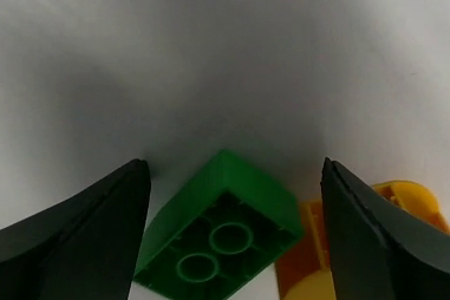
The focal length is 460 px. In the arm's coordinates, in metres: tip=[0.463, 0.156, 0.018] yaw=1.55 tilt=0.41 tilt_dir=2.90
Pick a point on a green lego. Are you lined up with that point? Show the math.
Green lego: at (232, 220)
Where the gripper would land: (234, 169)
Error right in the image ≈ -0.002 m
Error up in the image ≈ -0.003 m
Image right, in the arm's axes = (cos(yaw), sin(yaw)) = (cos(1.55), sin(1.55)) = (0.021, 1.000)
Image up, in the arm's axes = (-sin(yaw), cos(yaw)) = (-1.000, 0.021)
Move = error right × image right + error up × image up = -0.002 × (0.021, 1.000) + (-0.003) × (-1.000, 0.021) = (0.003, -0.002) m
New position = tip + move = (0.463, 0.156) + (0.003, -0.002) = (0.466, 0.154) m
Distance to move = √(0.003² + (-0.002)²) = 0.004 m
Lined up (within 0.02 m)? 0.004 < 0.02, so yes
